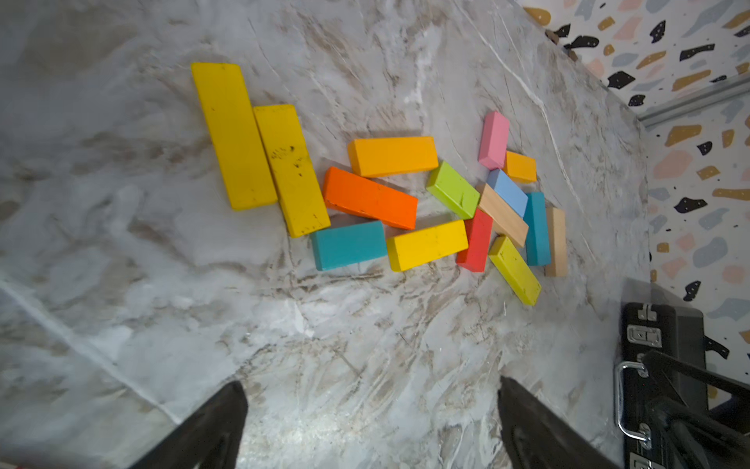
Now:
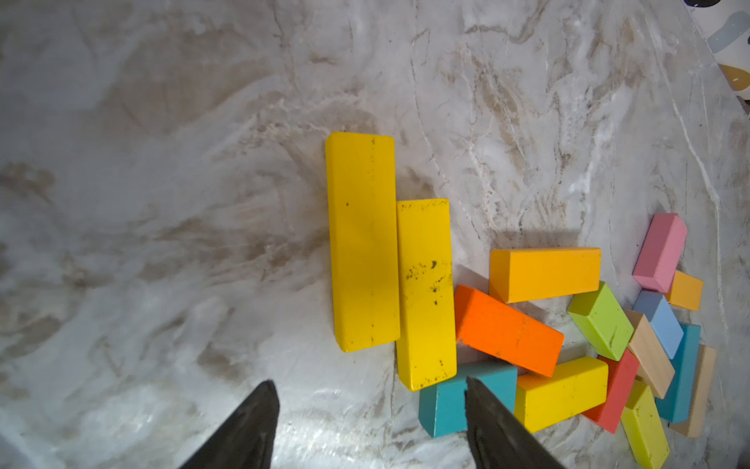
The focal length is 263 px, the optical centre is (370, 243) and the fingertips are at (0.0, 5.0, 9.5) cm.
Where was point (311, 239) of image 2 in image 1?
[198, 143]
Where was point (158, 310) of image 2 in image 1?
[90, 194]
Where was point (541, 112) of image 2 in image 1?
[366, 48]
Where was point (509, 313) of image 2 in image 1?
[365, 182]
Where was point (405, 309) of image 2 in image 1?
[276, 179]
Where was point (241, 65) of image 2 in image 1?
[117, 29]
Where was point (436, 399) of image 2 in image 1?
[319, 244]
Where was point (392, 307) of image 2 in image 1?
[266, 178]
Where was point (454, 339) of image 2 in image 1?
[322, 200]
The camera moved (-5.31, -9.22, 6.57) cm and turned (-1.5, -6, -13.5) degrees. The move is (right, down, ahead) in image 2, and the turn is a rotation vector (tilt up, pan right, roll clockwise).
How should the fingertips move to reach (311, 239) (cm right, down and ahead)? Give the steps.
Same point in image 1: (198, 143)
Lens distortion: small
Corrected for the turn = (198, 143) rotated by (1.5, 6, 13.5) degrees = (260, 108)
Parallax in y = 108 − 239 = -131 px
Pixels from centre = 108 − 243 = -135 px
Depth = (focal length × move down − pixels from centre × move ahead) ÷ parallax = (263 × (-9.22) − (-135) × 6.57) ÷ (-131) = (-2424.86 − (-886.95)) ÷ (-131) = -1537.91 ÷ (-131) = 11.7 cm
Right of the camera = (x − centre x) × depth ÷ focal length = (311 − 370) × 11.7 ÷ 263 = -2.6 cm
Down from the camera = (y − centre y) × depth ÷ focal length = (239 − 243) × 11.7 ÷ 263 = -0.2 cm
Offset = (right, down, depth) − fingertips = (-2.6, -0.2, 11.7) − (0.0, 5.0, 9.5) = (-2.6, -5.2, 2.2) cm
Would closing now pinch that exact spot? no
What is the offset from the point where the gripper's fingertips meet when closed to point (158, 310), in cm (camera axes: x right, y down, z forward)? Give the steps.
Same point in image 1: (90, 194)
Lens distortion: small
Corrected for the turn = (90, 194) rotated by (1.5, 6, 13.5) degrees = (159, 136)
Parallax in y = 136 − 310 = -174 px
Pixels from centre = 136 − 243 = -107 px
Depth = (focal length × move down − pixels from centre × move ahead) ÷ parallax = (263 × (-9.22) − (-107) × 6.57) ÷ (-174) = (-2424.86 − (-702.99)) ÷ (-174) = -1721.87 ÷ (-174) = 9.9 cm
Right of the camera ≈ -8.0 cm
Down from the camera ≈ 2.3 cm
Offset = (right, down, depth) − fingertips = (-8.0, 2.3, 9.9) − (0.0, 5.0, 9.5) = (-8.0, -2.7, 0.4) cm
Would closing now pinch that exact spot? no
